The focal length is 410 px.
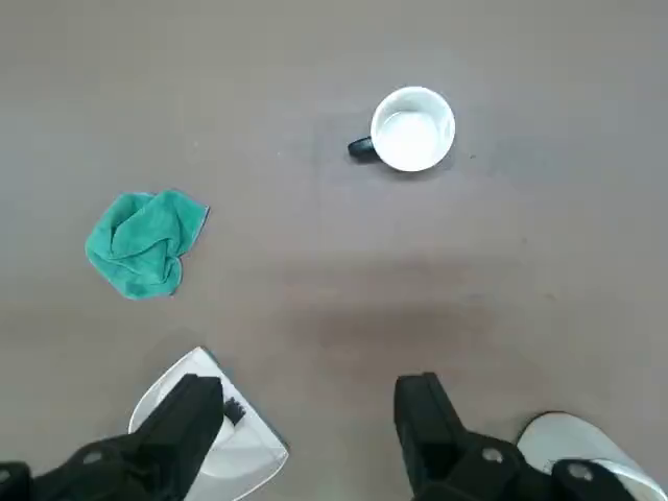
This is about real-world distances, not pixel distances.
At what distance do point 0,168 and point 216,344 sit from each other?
41.6 centimetres

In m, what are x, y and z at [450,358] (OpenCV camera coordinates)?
(0.166, 0.152, 0.591)

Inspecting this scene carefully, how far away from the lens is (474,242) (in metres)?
0.561

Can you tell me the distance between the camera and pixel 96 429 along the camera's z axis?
65.8 cm

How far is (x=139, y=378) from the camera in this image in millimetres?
636

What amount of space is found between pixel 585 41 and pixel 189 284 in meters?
0.631

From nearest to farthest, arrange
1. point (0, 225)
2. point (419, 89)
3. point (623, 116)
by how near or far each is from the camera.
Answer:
point (419, 89) → point (623, 116) → point (0, 225)

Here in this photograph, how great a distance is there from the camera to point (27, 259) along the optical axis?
61.9cm

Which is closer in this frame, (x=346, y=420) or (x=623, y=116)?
(x=623, y=116)

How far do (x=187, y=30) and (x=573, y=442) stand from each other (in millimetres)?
751

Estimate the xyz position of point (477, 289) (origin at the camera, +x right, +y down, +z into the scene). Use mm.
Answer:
(199, 49, 571)

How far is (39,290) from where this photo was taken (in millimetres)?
626

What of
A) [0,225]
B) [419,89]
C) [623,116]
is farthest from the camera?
[0,225]

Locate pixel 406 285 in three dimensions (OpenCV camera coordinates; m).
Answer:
(0.099, 0.044, 0.579)

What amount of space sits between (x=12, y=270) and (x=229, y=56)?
0.472 metres

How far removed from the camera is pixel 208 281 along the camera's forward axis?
23.66 inches

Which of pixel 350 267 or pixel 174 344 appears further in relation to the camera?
pixel 174 344

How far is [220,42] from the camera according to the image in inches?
21.47

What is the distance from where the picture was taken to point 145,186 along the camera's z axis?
58.5 centimetres

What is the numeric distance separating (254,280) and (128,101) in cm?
30.9

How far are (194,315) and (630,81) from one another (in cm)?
67.9

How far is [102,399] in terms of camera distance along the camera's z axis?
2.125ft
